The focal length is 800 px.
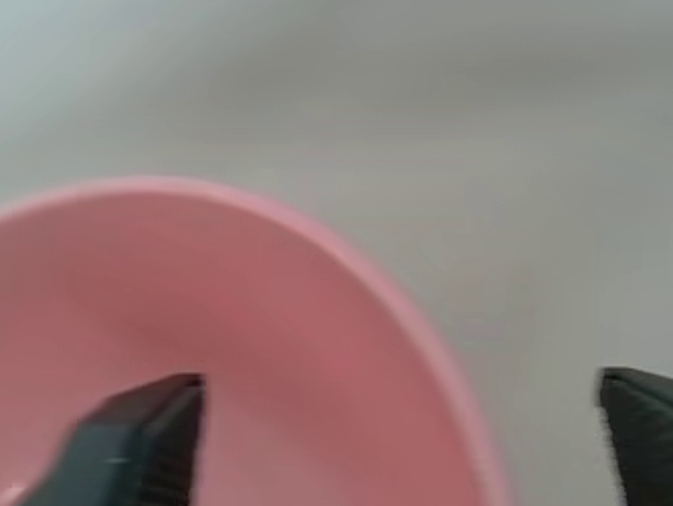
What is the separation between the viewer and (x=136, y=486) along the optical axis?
0.069m

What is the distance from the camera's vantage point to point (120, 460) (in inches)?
2.78

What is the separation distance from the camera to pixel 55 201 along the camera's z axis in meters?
0.134

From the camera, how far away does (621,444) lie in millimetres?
93

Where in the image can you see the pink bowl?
[273,428]
